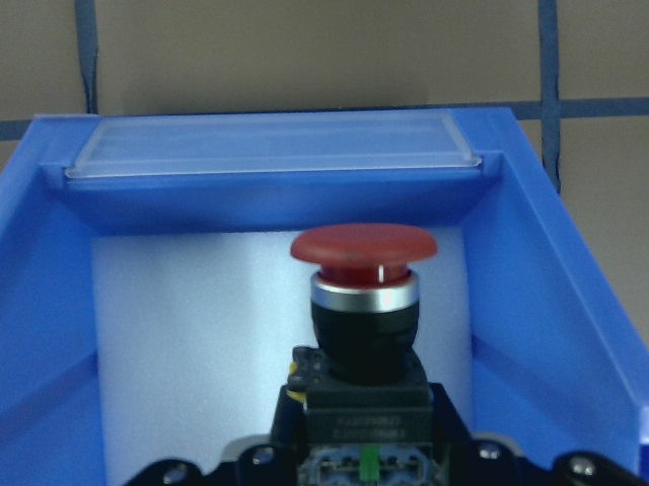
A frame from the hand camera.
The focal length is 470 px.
For the spot at pixel x=210, y=185 and the red button located at x=363, y=305, which is farther from the camera? -> The spot at pixel x=210, y=185
Does the gap between the lens and the spot at pixel x=269, y=457 exceed 3.2 inches? -> Yes
Along the viewing direction, how far away is the spot at pixel x=534, y=137? Measure in inches. -> 9.8 inches
From the camera, how far is the spot at pixel x=243, y=303? Measure in inches. -> 8.7 inches
